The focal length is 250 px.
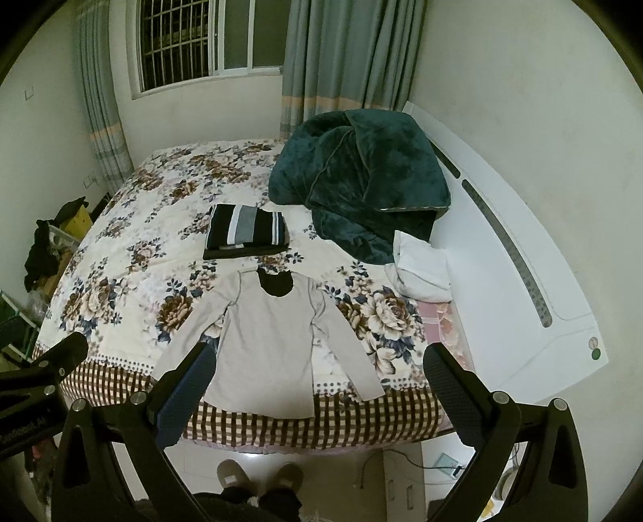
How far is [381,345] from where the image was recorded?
666 millimetres

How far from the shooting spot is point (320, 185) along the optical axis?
98.5 centimetres

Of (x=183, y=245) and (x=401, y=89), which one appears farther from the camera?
(x=401, y=89)

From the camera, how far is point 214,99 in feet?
4.464

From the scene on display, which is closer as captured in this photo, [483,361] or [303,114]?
[483,361]

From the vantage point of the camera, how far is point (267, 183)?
1.089m

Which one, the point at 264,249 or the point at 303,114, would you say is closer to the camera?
the point at 264,249

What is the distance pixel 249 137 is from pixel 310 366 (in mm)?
1689

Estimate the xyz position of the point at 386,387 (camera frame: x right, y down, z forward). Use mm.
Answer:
(174, 306, 586)

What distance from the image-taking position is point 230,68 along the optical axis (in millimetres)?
1257

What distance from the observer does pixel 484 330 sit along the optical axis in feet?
2.022

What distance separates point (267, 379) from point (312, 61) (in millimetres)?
1733

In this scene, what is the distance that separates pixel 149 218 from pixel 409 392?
1.202m

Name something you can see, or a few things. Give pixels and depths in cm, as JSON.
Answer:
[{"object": "white headboard", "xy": [523, 261], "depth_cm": 47.6}]

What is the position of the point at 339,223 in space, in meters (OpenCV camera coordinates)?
(0.075, -0.187, 0.949)

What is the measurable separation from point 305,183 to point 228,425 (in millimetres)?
935

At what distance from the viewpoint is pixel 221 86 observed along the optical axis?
4.223ft

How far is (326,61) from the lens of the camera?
1.175 metres
